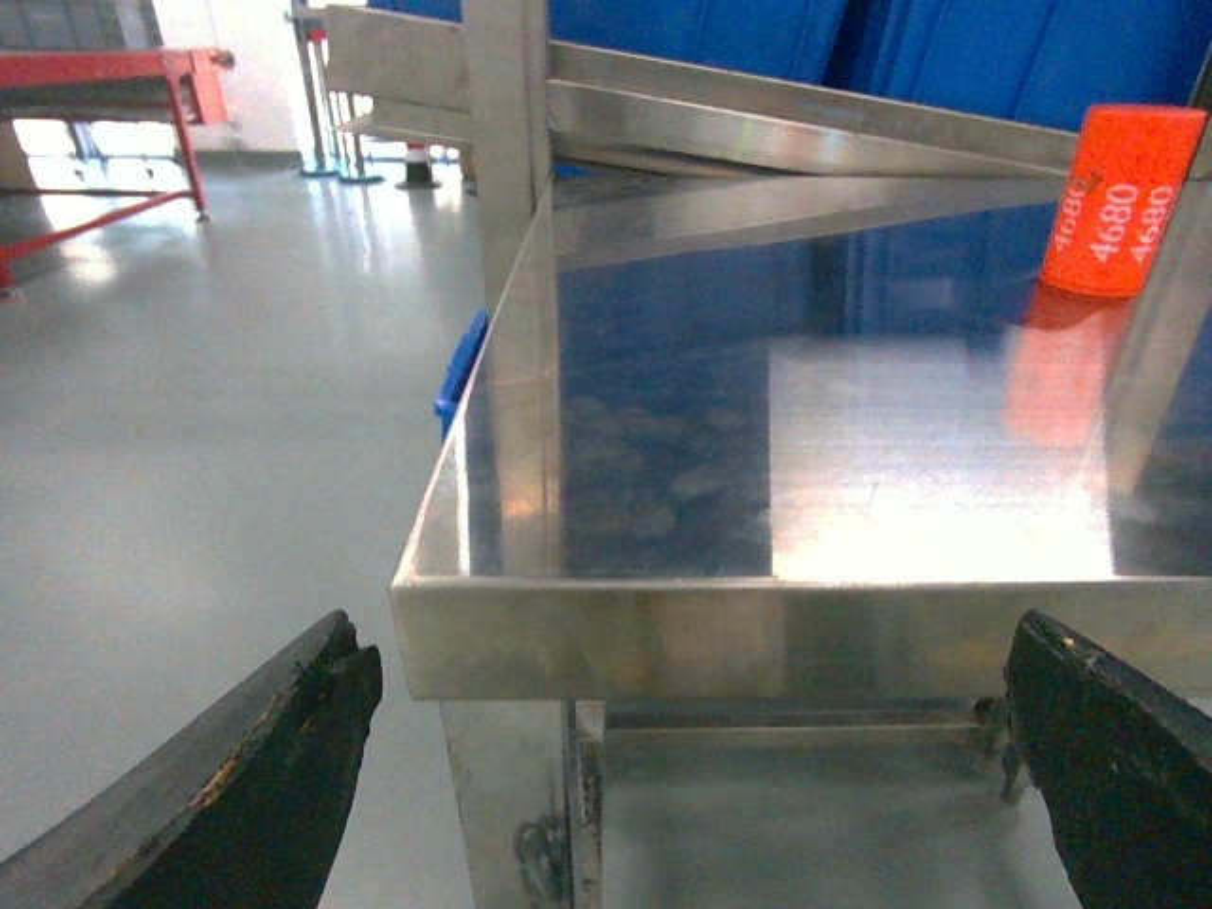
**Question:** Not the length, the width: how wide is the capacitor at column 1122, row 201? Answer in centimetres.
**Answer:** Approx. 4.9 cm.

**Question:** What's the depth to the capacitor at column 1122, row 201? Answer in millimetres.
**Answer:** Approx. 361 mm.

